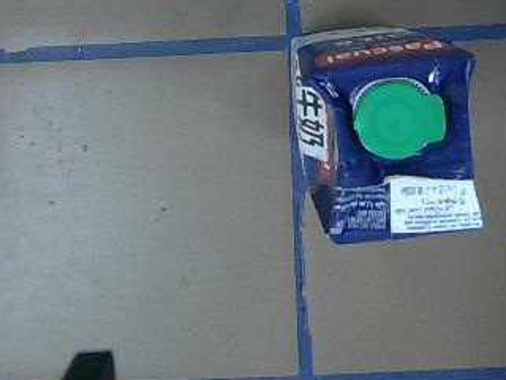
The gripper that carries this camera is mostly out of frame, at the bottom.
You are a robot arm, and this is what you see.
In camera coordinates, the green cap has a depth of 29 cm.
In the plane normal to the approach direction, the tool must move to align with the green cap by 3 cm right and 3 cm up.
